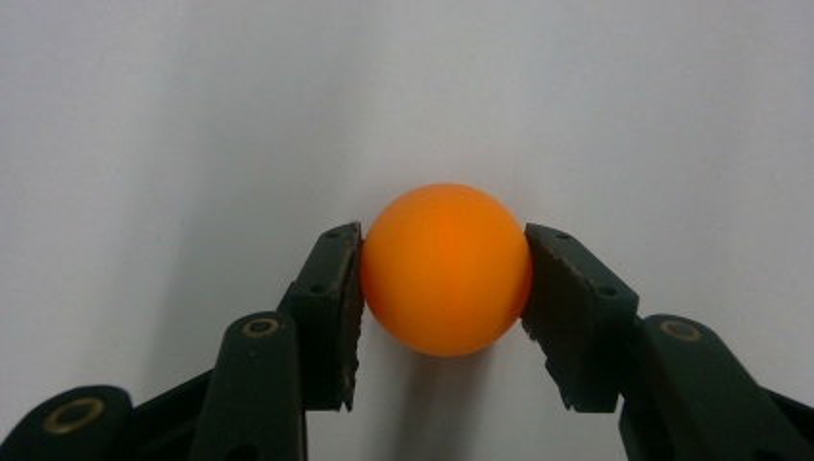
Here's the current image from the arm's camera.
the orange ball, width
A. 4 centimeters
B. 7 centimeters
C. 13 centimeters
D. 26 centimeters
Answer: A. 4 centimeters
What's the z-distance of the orange ball from the camera?
A. 8 centimeters
B. 14 centimeters
C. 4 centimeters
Answer: A. 8 centimeters
